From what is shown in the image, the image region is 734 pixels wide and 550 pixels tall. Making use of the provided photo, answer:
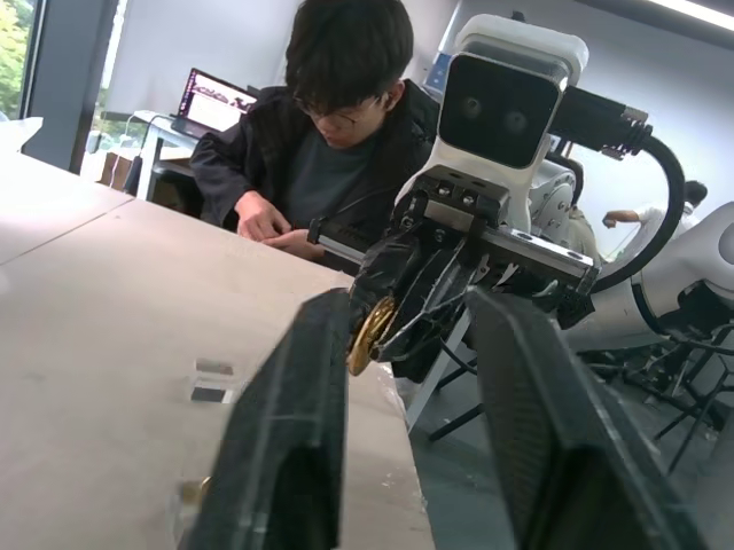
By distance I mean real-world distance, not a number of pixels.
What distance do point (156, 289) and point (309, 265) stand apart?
1.050ft

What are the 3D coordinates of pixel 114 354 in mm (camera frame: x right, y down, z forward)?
(-192, 58, 334)

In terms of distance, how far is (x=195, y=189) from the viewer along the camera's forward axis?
98.6 centimetres

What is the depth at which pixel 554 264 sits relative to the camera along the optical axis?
16.7 centimetres

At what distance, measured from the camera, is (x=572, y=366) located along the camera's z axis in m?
0.07

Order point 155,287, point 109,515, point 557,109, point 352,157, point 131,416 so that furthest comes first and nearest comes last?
point 352,157
point 155,287
point 131,416
point 109,515
point 557,109

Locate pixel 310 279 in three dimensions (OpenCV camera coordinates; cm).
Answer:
(-9.0, 0.3, 67.3)

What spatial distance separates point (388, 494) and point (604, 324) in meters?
0.19

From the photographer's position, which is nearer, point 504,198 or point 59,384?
point 504,198

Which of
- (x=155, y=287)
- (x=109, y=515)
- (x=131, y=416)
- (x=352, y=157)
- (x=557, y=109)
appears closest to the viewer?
(x=557, y=109)

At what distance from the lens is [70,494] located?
226mm

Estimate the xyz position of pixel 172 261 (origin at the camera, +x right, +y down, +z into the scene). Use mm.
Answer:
(-228, -17, 517)

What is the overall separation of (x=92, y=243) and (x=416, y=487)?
0.41 meters

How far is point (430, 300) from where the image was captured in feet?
0.49

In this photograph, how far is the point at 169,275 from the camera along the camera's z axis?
18.97 inches

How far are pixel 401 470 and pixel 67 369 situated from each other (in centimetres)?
24.7

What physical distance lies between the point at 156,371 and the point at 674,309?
35.9 centimetres

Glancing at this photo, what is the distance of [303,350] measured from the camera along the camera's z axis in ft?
0.23

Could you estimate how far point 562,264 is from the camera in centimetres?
16.5

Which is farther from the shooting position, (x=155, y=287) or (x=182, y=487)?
(x=155, y=287)

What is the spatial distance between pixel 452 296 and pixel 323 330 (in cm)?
9.2

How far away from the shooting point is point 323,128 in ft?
2.69

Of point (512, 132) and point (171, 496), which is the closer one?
point (512, 132)
